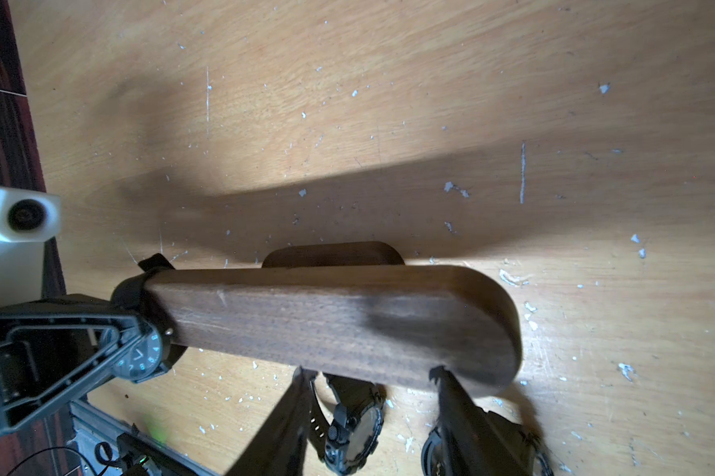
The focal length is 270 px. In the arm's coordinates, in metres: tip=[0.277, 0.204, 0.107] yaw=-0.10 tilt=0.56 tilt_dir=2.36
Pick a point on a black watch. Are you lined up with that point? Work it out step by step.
Black watch: pixel (344, 441)
Where the gripper would land: (382, 366)
Gap right in the picture: about -0.042 m
Gap up in the picture: about -0.083 m
Picture right, in the arm's axes = (cos(yaw), sin(yaw)) = (cos(-0.10), sin(-0.10)) = (0.995, -0.100)
Picture up, in the arm's axes = (-sin(yaw), cos(yaw)) = (0.100, 0.995)
Move = gap right * picture right + gap up * picture up = -0.042 * (0.995, -0.100) + (-0.083) * (0.100, 0.995) = (-0.050, -0.078) m
Goal = tip + move = (0.277, 0.204) + (-0.050, -0.078) = (0.227, 0.126) m
Distance to move = sqrt((-0.050)^2 + (-0.078)^2) = 0.093 m
Lined up (within 0.02 m)? 0.093 >= 0.02, so no
